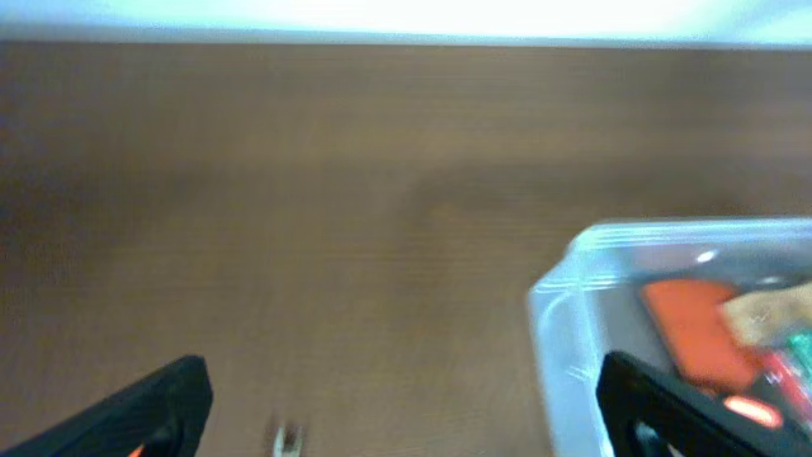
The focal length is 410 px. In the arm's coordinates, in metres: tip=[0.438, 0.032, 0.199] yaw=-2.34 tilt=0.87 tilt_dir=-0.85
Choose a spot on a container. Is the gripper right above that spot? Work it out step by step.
Container: at (749, 253)
Going straight down, the gripper lands at: (376, 396)
Error right in the picture ~ 0.265 m
Error up in the picture ~ 0.097 m
Picture right, in the arm's axes = (cos(yaw), sin(yaw)) = (cos(-2.34), sin(-2.34)) = (-0.696, -0.718)
Picture up, in the arm's axes = (-sin(yaw), cos(yaw)) = (0.718, -0.696)
Move = error right * picture right + error up * picture up = 0.265 * (-0.696, -0.718) + 0.097 * (0.718, -0.696) = (-0.115, -0.258) m
New position = tip + move = (0.438, 0.032) + (-0.115, -0.258) = (0.323, -0.226) m
Distance to move = sqrt((-0.115)**2 + (-0.258)**2) = 0.282 m
Lined up (within 0.02 m)? 0.282 >= 0.02, so no
